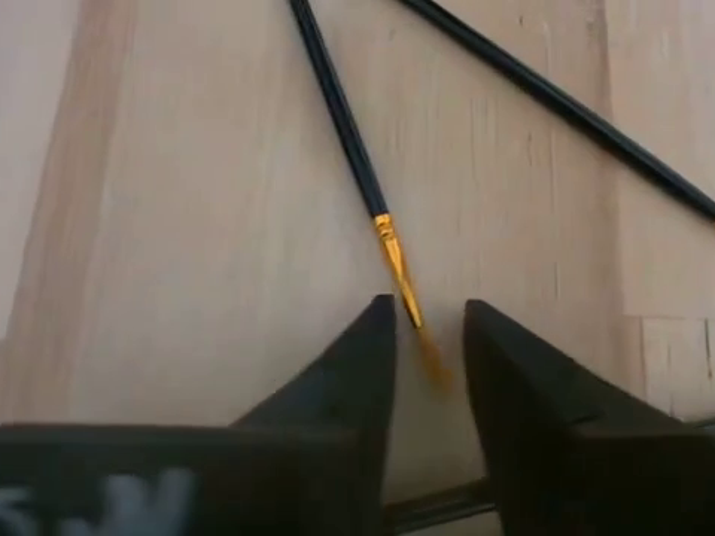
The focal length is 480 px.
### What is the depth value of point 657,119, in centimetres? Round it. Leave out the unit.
11

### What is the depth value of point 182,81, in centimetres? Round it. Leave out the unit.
11

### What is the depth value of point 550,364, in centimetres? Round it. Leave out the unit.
7

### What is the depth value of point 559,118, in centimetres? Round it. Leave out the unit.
11

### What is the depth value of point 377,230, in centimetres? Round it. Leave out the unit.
11

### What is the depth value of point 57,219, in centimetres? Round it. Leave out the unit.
11

